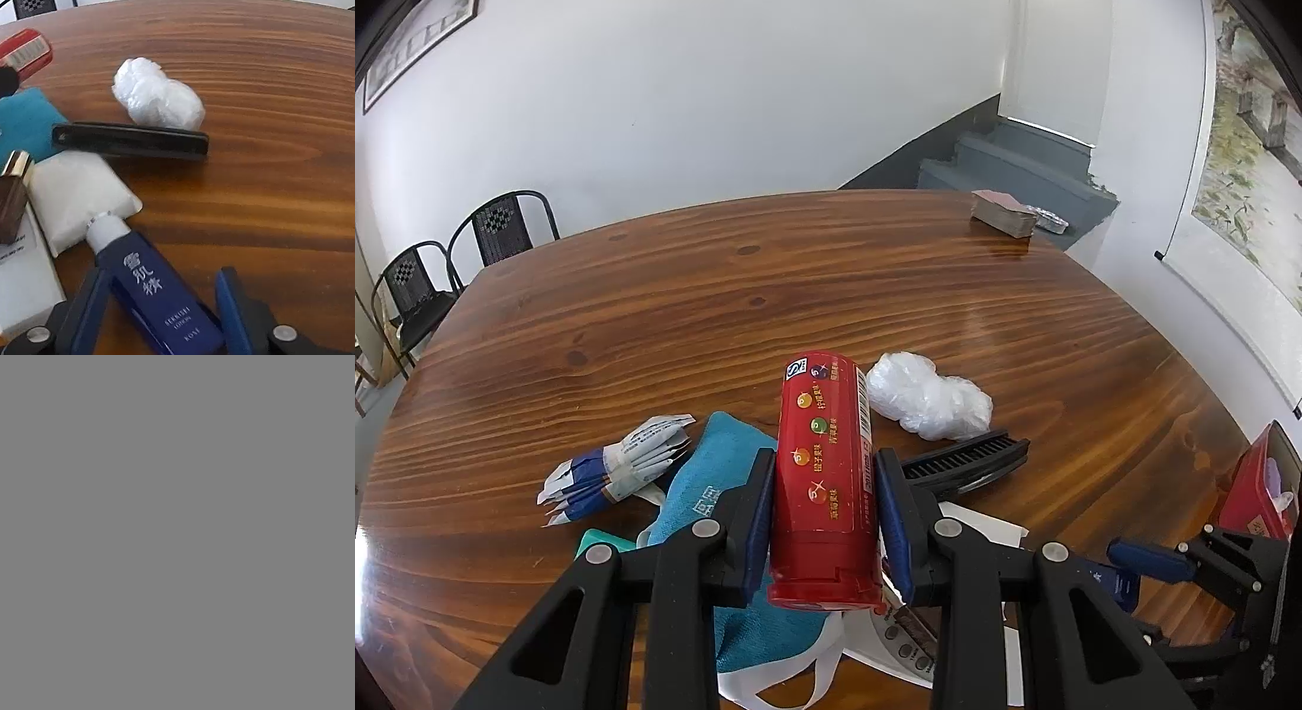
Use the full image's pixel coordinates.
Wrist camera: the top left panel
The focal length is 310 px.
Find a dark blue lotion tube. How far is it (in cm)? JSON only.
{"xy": [161, 301], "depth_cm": 11.7}
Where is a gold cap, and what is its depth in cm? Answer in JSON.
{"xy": [17, 164], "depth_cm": 16.8}
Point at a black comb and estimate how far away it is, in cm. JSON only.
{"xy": [131, 140], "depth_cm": 18.5}
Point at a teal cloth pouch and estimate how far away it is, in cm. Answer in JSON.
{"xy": [1, 135], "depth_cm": 20.1}
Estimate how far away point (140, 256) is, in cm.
13.1
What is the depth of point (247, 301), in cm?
9.1
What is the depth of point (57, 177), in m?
0.176
